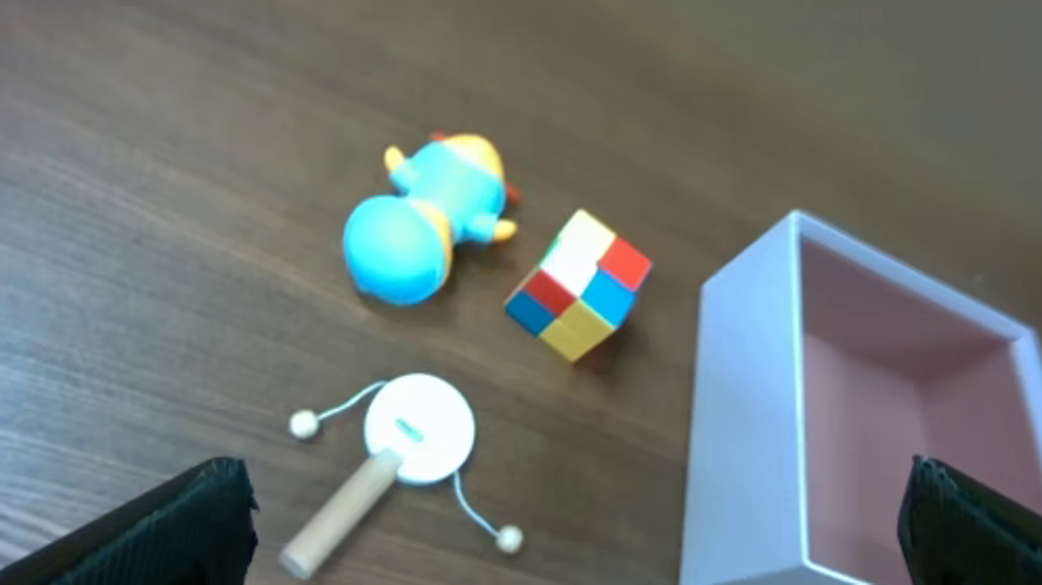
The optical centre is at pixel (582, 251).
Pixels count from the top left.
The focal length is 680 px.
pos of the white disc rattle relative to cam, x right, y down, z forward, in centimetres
(-7.4, 7.7, 31.1)
